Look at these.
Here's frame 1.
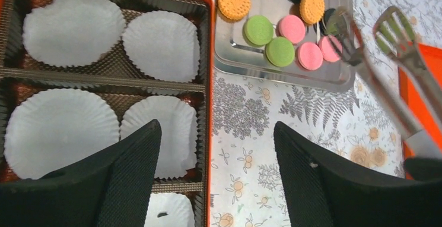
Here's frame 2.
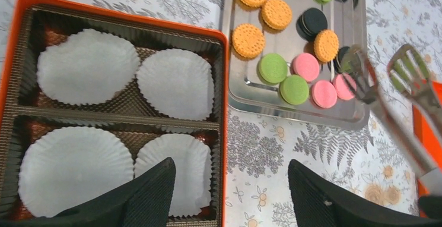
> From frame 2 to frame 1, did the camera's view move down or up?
Down.
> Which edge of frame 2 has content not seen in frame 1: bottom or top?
Top.
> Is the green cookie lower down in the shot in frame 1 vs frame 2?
No.
